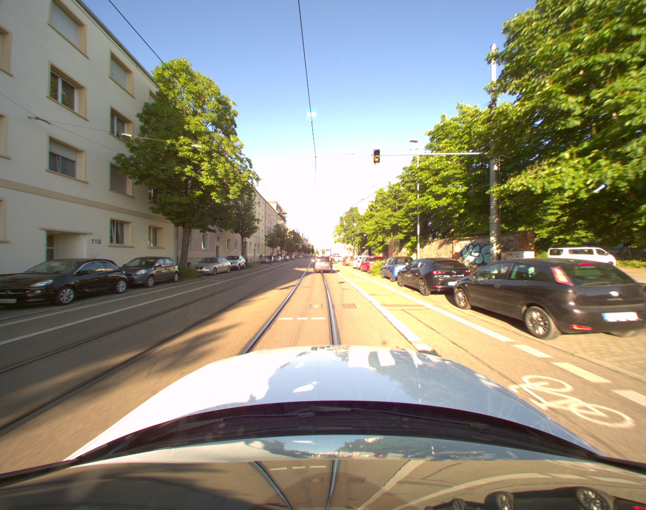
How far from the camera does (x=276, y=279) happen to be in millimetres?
15541

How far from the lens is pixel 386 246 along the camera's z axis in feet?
89.3

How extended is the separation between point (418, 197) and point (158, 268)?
52.7 ft

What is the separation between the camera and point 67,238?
12113 mm

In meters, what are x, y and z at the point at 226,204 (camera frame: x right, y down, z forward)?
(-7.19, -3.50, 17.28)

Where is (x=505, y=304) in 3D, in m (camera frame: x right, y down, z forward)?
(4.17, 1.17, 5.66)

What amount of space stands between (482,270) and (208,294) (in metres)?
9.51

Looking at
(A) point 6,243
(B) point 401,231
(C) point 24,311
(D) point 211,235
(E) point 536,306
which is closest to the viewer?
(E) point 536,306

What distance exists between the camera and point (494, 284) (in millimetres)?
5637

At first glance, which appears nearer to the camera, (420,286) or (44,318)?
(44,318)

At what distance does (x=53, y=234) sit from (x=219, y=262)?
32.0 ft

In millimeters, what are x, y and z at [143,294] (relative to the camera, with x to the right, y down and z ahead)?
(-7497, 1659, 9871)

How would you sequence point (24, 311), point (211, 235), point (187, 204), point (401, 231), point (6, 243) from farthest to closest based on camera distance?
point (211, 235), point (401, 231), point (187, 204), point (6, 243), point (24, 311)

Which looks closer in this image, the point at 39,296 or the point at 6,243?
the point at 39,296

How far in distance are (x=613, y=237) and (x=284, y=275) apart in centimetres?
1621

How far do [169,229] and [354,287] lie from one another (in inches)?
645

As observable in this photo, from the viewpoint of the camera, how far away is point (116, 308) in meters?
7.21

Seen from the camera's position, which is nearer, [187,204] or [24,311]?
[24,311]

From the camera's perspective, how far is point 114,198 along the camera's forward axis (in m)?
14.0

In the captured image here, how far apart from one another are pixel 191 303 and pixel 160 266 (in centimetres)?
701

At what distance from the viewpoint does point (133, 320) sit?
5.76 meters

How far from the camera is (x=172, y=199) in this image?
13.7 metres

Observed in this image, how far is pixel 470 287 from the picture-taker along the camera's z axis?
21.5ft
